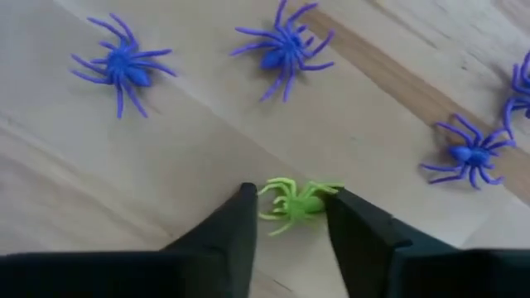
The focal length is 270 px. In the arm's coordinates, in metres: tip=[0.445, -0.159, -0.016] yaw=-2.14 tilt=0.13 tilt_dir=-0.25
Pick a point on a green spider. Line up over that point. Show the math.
Green spider: at (301, 205)
Spot straight below the gripper: (296, 194)
Gap right in the picture ~ 0.002 m
Gap up in the picture ~ -0.005 m
Picture right, in the arm's axes = (cos(yaw), sin(yaw)) = (cos(-2.14), sin(-2.14)) = (-0.539, -0.842)
Picture up, in the arm's axes = (-sin(yaw), cos(yaw)) = (0.842, -0.539)
Move = gap right * picture right + gap up * picture up = 0.002 * (-0.539, -0.842) + (-0.005) * (0.842, -0.539) = (-0.005, 0.001) m
Target = tip + move = (0.445, -0.159) + (-0.005, 0.001) = (0.440, -0.158) m
Distance to move = sqrt((-0.005)**2 + 0.001**2) = 0.005 m
Lined up already (within 0.02 m)? 0.005 < 0.02, so yes
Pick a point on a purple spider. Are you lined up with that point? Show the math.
Purple spider: at (287, 53)
Spot straight below the gripper: (296, 194)
Gap right in the picture ~ -0.005 m
Gap up in the picture ~ 0.054 m
Picture right, in the arm's axes = (cos(yaw), sin(yaw)) = (cos(-2.14), sin(-2.14)) = (-0.539, -0.842)
Picture up, in the arm's axes = (-sin(yaw), cos(yaw)) = (0.842, -0.539)
Move = gap right * picture right + gap up * picture up = -0.005 * (-0.539, -0.842) + 0.054 * (0.842, -0.539) = (0.048, -0.025) m
Target = tip + move = (0.445, -0.159) + (0.048, -0.025) = (0.493, -0.184) m
Distance to move = sqrt(0.048**2 + (-0.025)**2) = 0.054 m
Lined up (within 0.02 m)? 0.054 >= 0.02, so no
